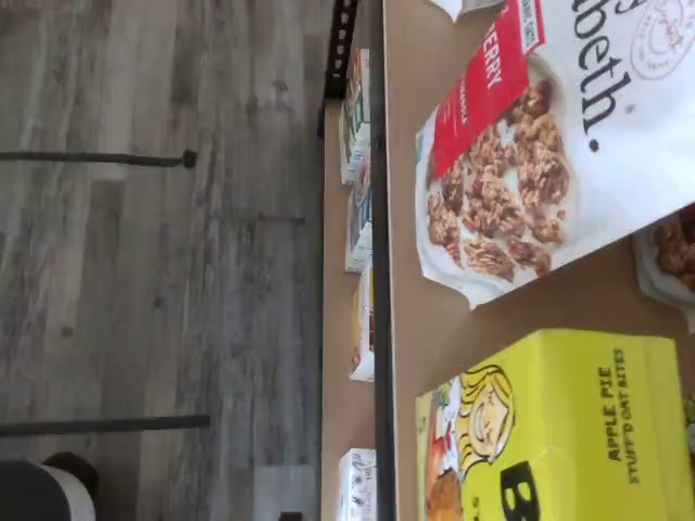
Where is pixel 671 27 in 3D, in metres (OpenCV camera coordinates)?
(0.103, -0.080, 0.215)

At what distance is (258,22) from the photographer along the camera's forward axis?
1303 millimetres

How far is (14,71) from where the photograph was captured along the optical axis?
1210mm

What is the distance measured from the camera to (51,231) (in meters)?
1.109

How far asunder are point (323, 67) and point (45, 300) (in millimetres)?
661

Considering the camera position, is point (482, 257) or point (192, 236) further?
point (192, 236)

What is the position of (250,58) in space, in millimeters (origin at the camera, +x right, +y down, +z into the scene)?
(-206, -414, 1272)

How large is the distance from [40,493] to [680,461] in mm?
648

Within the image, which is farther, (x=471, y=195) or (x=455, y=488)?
(x=471, y=195)

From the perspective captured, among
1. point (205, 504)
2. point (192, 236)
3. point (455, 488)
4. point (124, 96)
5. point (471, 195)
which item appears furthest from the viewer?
point (124, 96)

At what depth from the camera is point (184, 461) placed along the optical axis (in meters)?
1.002

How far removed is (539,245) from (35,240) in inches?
40.24

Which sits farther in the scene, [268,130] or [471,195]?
[268,130]

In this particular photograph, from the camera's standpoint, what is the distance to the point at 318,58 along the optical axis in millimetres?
1290

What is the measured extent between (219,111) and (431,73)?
0.874 meters

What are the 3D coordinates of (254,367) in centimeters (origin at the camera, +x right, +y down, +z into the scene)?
(-16.6, 15.4, 106.3)

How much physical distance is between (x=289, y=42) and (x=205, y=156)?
0.982ft

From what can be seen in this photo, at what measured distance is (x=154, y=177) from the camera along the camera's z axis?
1163 millimetres

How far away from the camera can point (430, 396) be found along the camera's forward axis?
0.323 metres

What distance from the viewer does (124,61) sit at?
1.241 meters

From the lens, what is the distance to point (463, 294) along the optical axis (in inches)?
14.67

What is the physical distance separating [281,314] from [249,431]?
0.197 metres

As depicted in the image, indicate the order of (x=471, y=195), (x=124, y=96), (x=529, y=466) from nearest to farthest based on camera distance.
(x=529, y=466), (x=471, y=195), (x=124, y=96)
